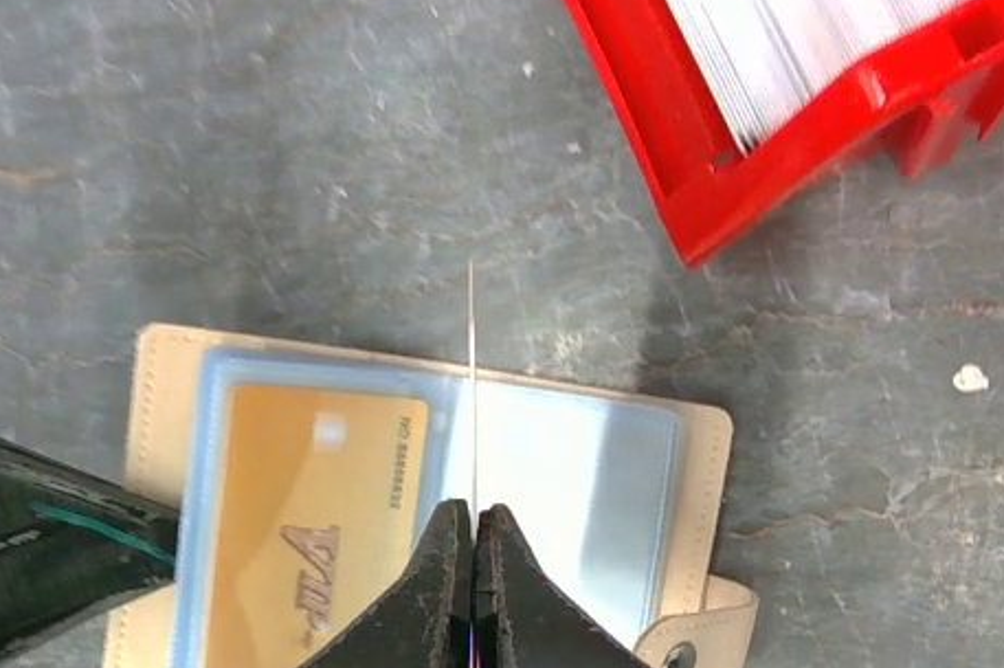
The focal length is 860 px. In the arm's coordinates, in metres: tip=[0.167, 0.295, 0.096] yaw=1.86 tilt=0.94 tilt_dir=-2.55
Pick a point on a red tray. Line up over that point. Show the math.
Red tray: at (941, 82)
Going straight down, the gripper lands at: (596, 490)
Error right in the picture: about 0.074 m
Error up in the picture: about 0.069 m
Picture right, in the arm's axes = (cos(yaw), sin(yaw)) = (cos(1.86), sin(1.86)) = (-0.285, 0.958)
Picture up, in the arm's axes = (-sin(yaw), cos(yaw)) = (-0.958, -0.285)
Move = error right * picture right + error up * picture up = 0.074 * (-0.285, 0.958) + 0.069 * (-0.958, -0.285) = (-0.087, 0.051) m
Target = tip + move = (0.167, 0.295) + (-0.087, 0.051) = (0.080, 0.346) m
Length of the move = sqrt((-0.087)^2 + 0.051^2) = 0.101 m
Lined up already (within 0.02 m)? 0.101 >= 0.02, so no
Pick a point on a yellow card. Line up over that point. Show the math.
Yellow card: at (321, 477)
Going straight down, the gripper lands at: (596, 490)
Error right in the picture: about -0.053 m
Error up in the picture: about 0.005 m
Picture right, in the arm's axes = (cos(yaw), sin(yaw)) = (cos(1.86), sin(1.86)) = (-0.285, 0.958)
Picture up, in the arm's axes = (-sin(yaw), cos(yaw)) = (-0.958, -0.285)
Move = error right * picture right + error up * picture up = -0.053 * (-0.285, 0.958) + 0.005 * (-0.958, -0.285) = (0.010, -0.052) m
Target = tip + move = (0.167, 0.295) + (0.010, -0.052) = (0.177, 0.243) m
Length of the move = sqrt(0.010^2 + (-0.052)^2) = 0.053 m
Lined up already (within 0.02 m)? 0.053 >= 0.02, so no
